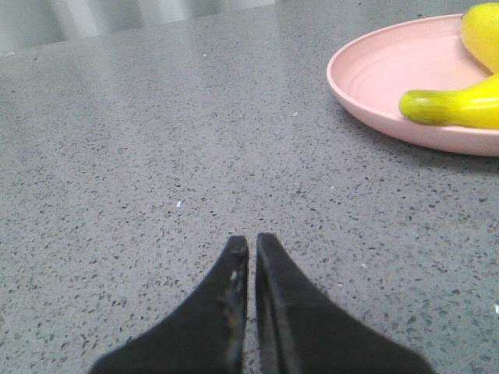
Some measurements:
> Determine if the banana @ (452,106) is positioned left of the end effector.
nope
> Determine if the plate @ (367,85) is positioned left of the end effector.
nope
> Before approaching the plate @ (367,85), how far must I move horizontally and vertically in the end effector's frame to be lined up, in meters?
0.096 meters right / 0.029 meters up
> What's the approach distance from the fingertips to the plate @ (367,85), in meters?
about 0.210 meters
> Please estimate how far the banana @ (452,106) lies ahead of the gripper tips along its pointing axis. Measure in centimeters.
about 8.7 centimeters
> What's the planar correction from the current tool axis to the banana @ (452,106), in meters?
0.099 meters right / 0.036 meters up
